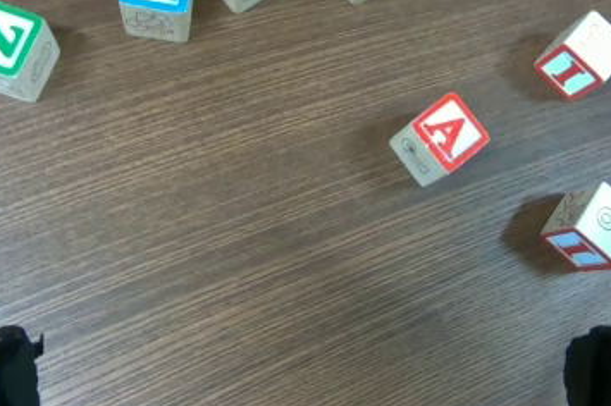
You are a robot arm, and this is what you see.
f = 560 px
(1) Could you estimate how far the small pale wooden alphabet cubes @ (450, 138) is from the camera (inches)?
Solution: I'd estimate 10.2 inches.
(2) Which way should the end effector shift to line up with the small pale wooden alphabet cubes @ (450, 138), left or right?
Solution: Right, I think.
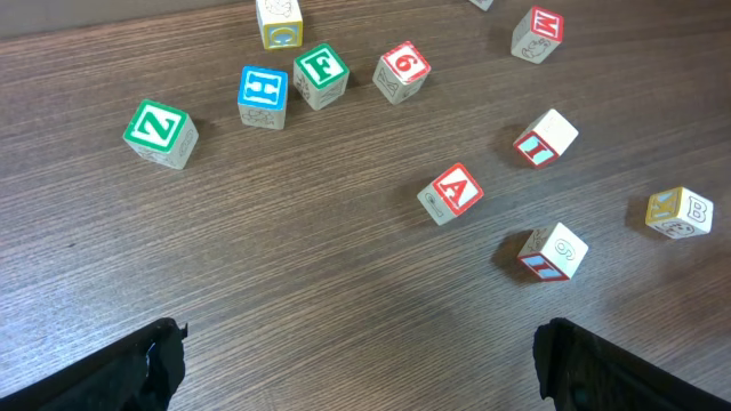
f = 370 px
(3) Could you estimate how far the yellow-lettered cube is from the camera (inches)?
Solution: I'd estimate 11.5 inches.
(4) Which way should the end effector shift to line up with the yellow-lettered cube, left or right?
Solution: Right, I think.
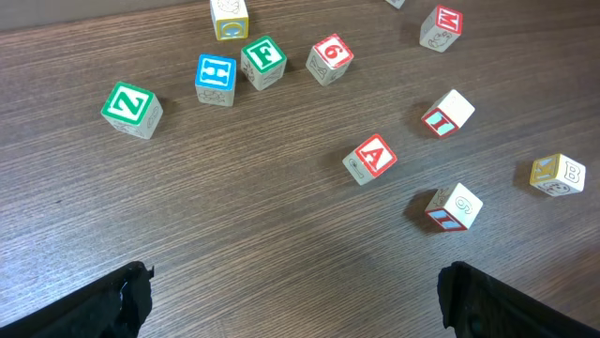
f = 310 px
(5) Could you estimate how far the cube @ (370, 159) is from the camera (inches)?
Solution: I'd estimate 10.0 inches.
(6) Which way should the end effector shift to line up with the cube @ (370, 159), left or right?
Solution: Right, I think.
